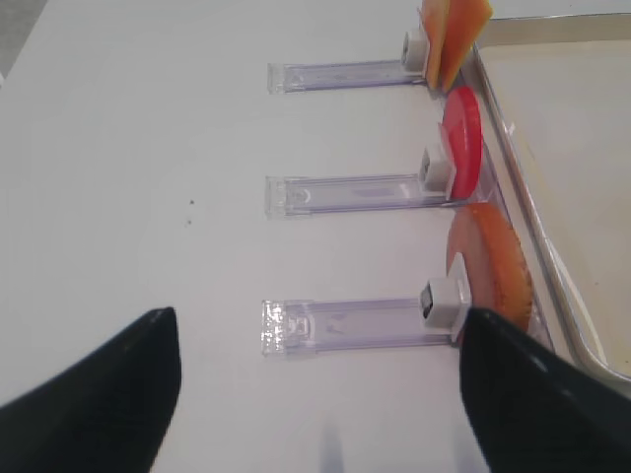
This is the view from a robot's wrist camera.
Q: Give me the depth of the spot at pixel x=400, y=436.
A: 28.6 centimetres
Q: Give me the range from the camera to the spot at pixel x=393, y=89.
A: 46.9 centimetres
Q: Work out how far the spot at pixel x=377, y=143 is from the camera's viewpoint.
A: 42.8 centimetres
